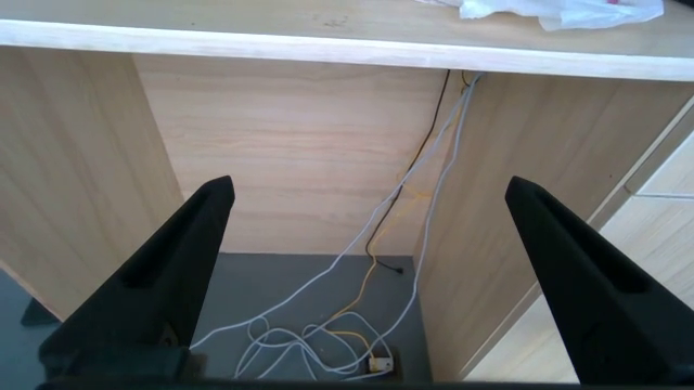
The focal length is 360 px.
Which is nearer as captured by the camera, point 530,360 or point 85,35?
point 85,35

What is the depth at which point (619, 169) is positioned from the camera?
16.11 inches

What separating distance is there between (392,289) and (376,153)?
47.7 cm

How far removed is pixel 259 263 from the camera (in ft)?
4.009

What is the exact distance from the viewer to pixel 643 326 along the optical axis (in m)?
0.075

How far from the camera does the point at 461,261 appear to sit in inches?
33.66

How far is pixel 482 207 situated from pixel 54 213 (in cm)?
75.9

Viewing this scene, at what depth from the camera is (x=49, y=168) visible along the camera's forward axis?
0.547 metres

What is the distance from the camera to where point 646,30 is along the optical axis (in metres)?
0.310

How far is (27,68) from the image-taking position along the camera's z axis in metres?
0.505

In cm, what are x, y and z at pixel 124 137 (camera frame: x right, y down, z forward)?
(-46.2, -14.2, 73.5)

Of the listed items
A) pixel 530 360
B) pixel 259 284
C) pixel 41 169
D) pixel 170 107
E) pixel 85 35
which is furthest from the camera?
pixel 259 284

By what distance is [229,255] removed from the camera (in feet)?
4.072

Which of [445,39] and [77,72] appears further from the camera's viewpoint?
[77,72]

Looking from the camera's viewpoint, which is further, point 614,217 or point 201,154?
point 201,154

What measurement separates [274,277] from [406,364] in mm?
485

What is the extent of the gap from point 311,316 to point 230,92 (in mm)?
689

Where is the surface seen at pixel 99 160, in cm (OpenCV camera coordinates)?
(-46.1, -8.4, 66.0)

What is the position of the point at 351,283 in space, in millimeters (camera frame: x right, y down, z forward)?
(8, 254, 1191)

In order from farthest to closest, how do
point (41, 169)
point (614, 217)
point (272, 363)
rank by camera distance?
point (272, 363) → point (41, 169) → point (614, 217)

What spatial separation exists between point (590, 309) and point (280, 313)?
111.3 centimetres

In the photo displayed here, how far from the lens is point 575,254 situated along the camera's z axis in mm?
95

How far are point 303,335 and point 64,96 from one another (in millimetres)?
824
